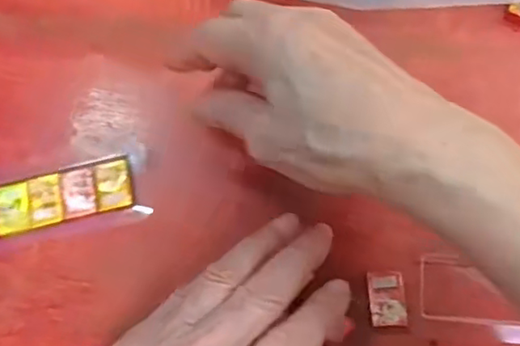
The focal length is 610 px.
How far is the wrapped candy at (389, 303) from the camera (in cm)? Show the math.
Edge pixels: (384, 271), (389, 327)
True span ≈ 2.6 cm
Span in the image = √((389 - 384)² + (327 - 271)²) = 56 px
Distance = focal length · true span / span in the image = 610 · 2.6 / 56 = 28.3 cm
